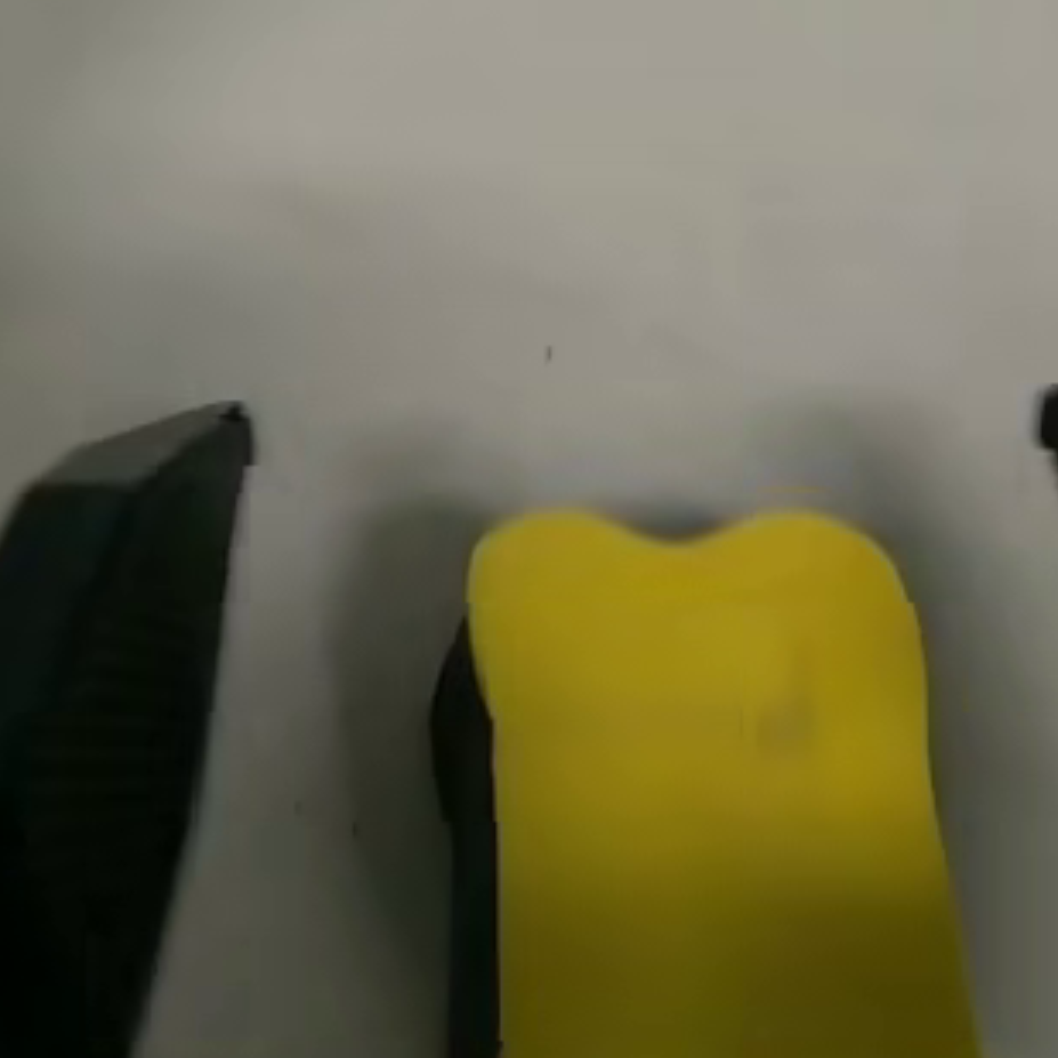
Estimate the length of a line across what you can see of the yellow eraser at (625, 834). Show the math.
Real size ≈ 3.6 cm
Endpoints: (453, 841), (939, 822)
Size in the image = √((939 − 453)² + (841 − 822)²) = 486 px
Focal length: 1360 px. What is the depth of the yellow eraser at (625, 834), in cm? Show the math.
Depth = focal length × real size / size in the image = 1360 × 3.6 / 486 = 10.1 cm
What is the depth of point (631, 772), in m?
0.098
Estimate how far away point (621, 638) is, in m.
0.101
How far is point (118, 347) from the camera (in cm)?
13.2
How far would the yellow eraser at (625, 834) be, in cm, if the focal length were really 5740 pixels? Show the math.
Depth = focal length × real size / size in the image = 5740 × 3.6 / 486 = 42.5 cm
